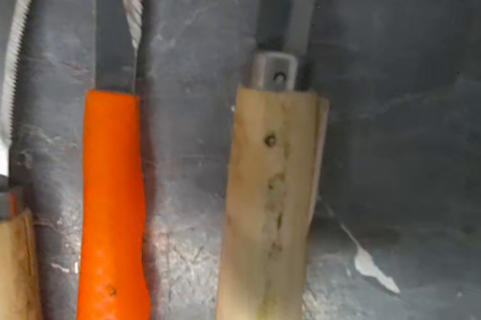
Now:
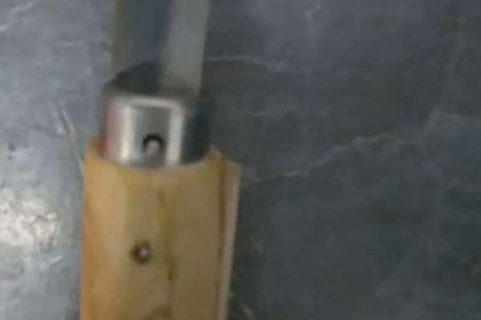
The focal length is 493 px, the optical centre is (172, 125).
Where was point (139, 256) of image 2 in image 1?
[268, 142]
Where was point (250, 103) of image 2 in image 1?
[336, 69]
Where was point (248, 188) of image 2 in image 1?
[333, 124]
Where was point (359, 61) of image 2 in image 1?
[407, 44]
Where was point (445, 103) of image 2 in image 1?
[466, 72]
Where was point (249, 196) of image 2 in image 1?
[334, 131]
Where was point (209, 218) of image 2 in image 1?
[309, 128]
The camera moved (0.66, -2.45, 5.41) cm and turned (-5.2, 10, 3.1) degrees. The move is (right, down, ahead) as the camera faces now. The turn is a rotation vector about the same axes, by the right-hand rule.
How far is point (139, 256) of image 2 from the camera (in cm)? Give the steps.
Same point in image 1: (268, 142)
Lens distortion: small, but non-square pixels can throw off triangulation
Depth by eye ≈ 6.9 cm
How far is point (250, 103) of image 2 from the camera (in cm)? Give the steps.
Same point in image 1: (336, 69)
Lens distortion: small
Without the rotation = (336, 69) rotated by (5.2, -10, -3.1) degrees = (242, 20)
Disparity in y = 20 − 103 = -83 px
Pixels from centre = 20 − 125 = -105 px
Depth = (focal length × move down − pixels from centre × move ahead) / disparity = (493 × (-2.45) − (-105) × 5.41) / (-83) = (-1207.85 − (-568.05)) / (-83) = -639.8 / (-83) = 7.7 cm
